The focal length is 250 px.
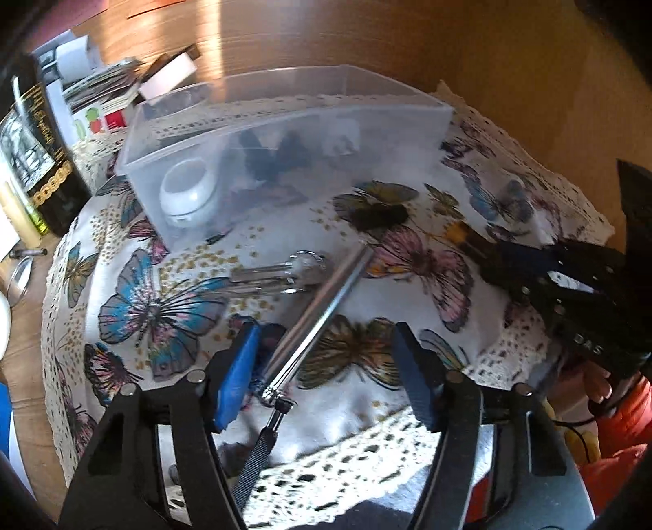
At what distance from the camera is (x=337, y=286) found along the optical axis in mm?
135

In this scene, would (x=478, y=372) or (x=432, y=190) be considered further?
(x=432, y=190)

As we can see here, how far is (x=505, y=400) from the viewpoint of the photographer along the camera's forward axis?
2.40 inches

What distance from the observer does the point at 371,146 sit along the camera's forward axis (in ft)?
0.568

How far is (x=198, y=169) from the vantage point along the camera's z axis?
0.112 m

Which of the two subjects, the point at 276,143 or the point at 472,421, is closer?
the point at 472,421

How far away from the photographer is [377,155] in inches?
7.31

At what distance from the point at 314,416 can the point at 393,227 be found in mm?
134

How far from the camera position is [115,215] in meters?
0.158

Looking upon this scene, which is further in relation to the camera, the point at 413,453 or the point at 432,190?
the point at 432,190

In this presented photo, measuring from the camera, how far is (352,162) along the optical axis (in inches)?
7.08

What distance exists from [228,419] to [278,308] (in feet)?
0.230

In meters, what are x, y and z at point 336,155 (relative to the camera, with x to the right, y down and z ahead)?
(0.007, -0.075, 0.163)

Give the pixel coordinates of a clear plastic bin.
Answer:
(285, 118)

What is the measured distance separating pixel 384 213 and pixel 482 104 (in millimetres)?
343

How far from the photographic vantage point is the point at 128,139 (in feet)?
0.333

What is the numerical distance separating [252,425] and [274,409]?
14 millimetres

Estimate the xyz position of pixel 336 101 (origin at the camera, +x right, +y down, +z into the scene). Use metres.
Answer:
(0.014, -0.222, 0.291)
